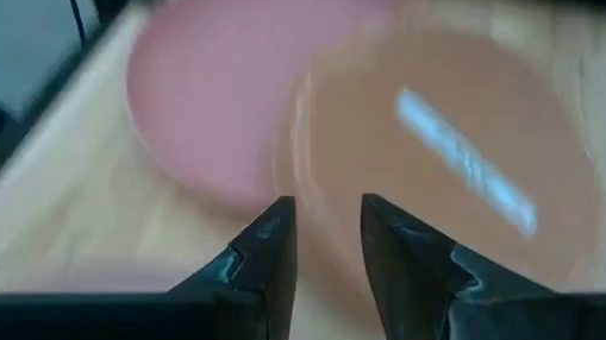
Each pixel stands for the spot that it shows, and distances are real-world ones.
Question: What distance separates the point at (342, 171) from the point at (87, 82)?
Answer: 18.2 centimetres

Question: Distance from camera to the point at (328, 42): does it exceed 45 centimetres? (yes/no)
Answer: No

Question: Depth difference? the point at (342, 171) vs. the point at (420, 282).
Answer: 13.7 centimetres

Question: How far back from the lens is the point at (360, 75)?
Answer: 23.7 centimetres

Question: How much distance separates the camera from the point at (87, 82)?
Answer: 25.1 centimetres

